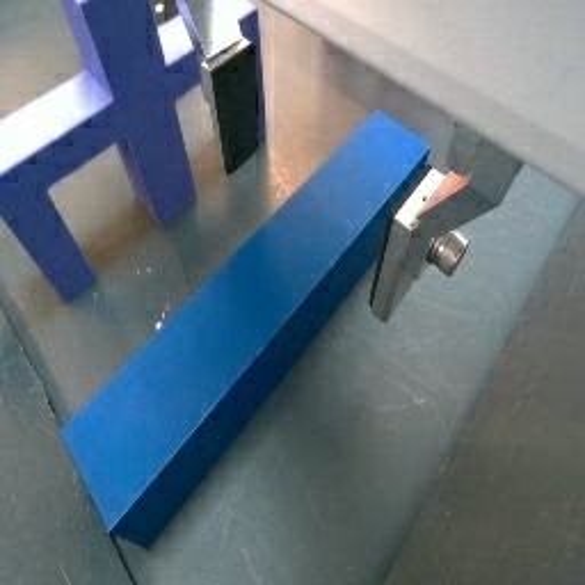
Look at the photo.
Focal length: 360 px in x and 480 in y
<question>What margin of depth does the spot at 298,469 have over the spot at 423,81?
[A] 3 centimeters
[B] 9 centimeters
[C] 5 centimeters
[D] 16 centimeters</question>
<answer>B</answer>
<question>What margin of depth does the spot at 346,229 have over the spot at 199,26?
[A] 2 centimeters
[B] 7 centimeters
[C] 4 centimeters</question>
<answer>C</answer>
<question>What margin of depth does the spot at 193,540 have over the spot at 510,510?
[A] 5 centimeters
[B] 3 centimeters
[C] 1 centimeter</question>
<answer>B</answer>
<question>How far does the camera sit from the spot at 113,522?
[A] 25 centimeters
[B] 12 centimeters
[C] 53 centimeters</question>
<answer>B</answer>
